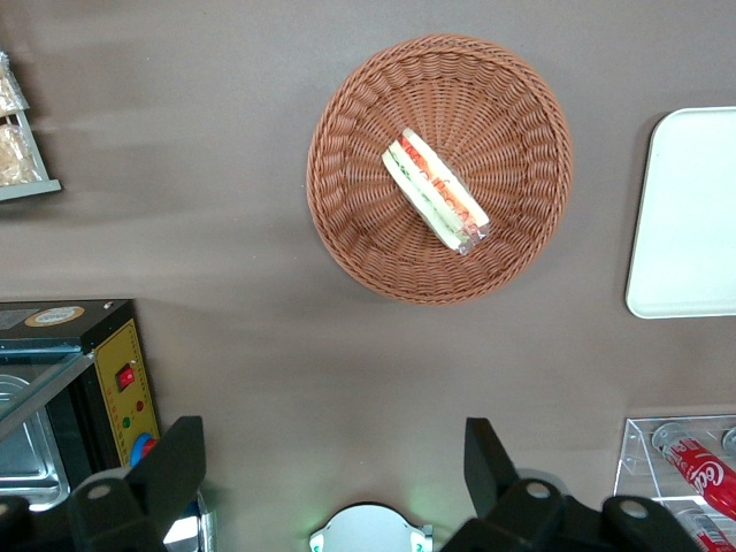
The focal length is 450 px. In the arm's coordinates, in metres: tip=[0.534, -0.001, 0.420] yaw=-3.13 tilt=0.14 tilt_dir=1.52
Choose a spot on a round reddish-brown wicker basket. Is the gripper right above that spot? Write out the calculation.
Round reddish-brown wicker basket: pixel (345, 220)
Where the gripper would land: (361, 226)
Gap right in the image ≈ -0.019 m
Gap up in the image ≈ 0.009 m
Image right, in the arm's axes = (cos(yaw), sin(yaw)) = (cos(-3.13), sin(-3.13)) = (-1.000, -0.012)
Image up, in the arm's axes = (-sin(yaw), cos(yaw)) = (0.012, -1.000)
Move = gap right · image right + gap up · image up = -0.019 · (-1.000, -0.012) + 0.009 · (0.012, -1.000) = (0.019, -0.009) m
New position = tip + move = (0.534, -0.001) + (0.019, -0.009) = (0.553, -0.010) m
Distance to move = √(0.019² + (-0.009)²) = 0.021 m
Lined up (within 0.02 m)? 0.021 ≥ 0.02, so no
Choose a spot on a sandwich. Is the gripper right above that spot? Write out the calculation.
Sandwich: pixel (435, 190)
Where the gripper would land: (361, 226)
Gap right in the image ≈ 0.079 m
Gap up in the image ≈ 0.051 m
Image right, in the arm's axes = (cos(yaw), sin(yaw)) = (cos(-3.13), sin(-3.13)) = (-1.000, -0.012)
Image up, in the arm's axes = (-sin(yaw), cos(yaw)) = (0.012, -1.000)
Move = gap right · image right + gap up · image up = 0.079 · (-1.000, -0.012) + 0.051 · (0.012, -1.000) = (-0.078, -0.052) m
New position = tip + move = (0.534, -0.001) + (-0.078, -0.052) = (0.456, -0.053) m
Distance to move = √((-0.078)² + (-0.052)²) = 0.094 m
Lined up (within 0.02 m)? 0.094 ≥ 0.02, so no
